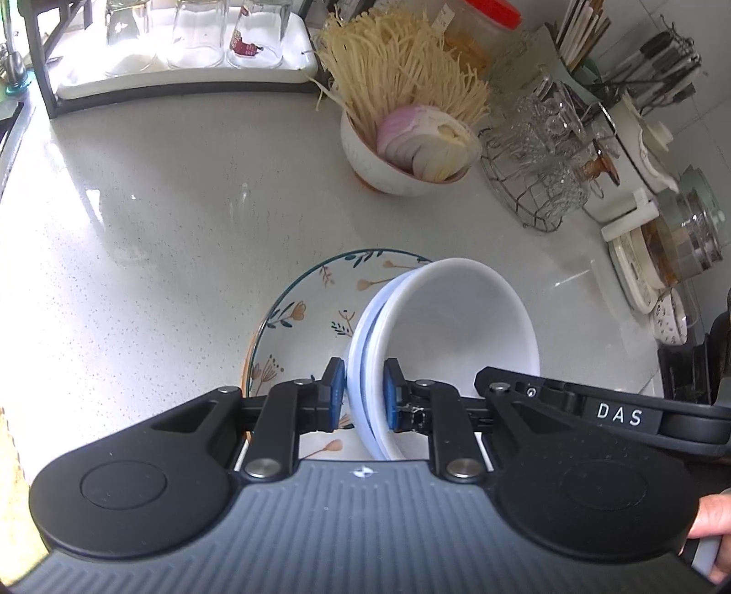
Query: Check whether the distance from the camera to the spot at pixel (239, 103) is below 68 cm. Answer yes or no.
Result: yes
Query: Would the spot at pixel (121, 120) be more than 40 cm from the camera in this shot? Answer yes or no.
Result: no
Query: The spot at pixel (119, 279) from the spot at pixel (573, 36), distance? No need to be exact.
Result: The distance from the spot at pixel (119, 279) to the spot at pixel (573, 36) is 59 cm.
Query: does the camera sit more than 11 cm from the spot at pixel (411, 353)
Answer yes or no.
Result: yes
